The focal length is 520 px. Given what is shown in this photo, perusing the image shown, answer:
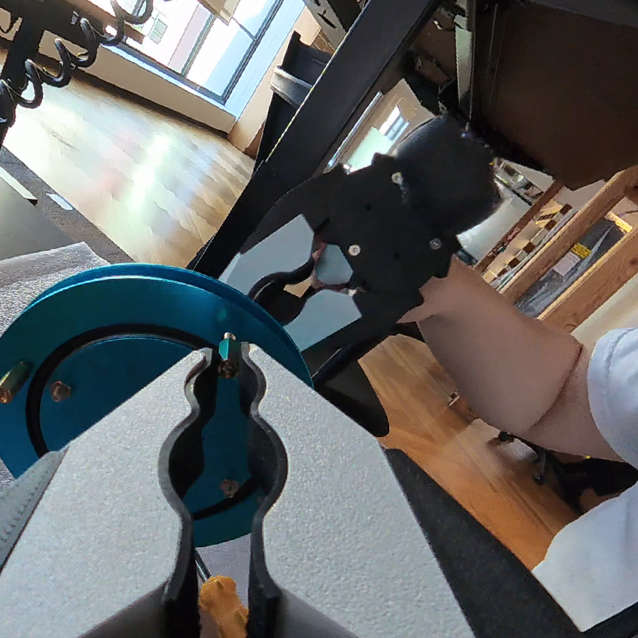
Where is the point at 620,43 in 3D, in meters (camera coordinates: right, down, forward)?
(0.327, -0.297, 0.715)

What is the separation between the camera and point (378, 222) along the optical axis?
0.30 m

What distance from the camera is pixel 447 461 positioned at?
2.78 meters

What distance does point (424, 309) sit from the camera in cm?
37.7

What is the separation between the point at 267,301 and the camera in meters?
0.39

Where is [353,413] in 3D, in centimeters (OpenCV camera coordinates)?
(7.2, 23.2, 122.9)

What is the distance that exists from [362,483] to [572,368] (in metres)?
0.38

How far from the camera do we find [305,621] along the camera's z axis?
6.3 cm

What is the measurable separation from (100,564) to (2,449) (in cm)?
12.4

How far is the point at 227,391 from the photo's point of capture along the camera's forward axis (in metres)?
0.16

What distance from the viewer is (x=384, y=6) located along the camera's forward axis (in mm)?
708

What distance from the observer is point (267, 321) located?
16.8cm

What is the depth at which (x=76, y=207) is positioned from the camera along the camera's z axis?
2.33 meters

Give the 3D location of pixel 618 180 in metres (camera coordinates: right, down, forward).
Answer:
(2.359, -1.038, 4.976)
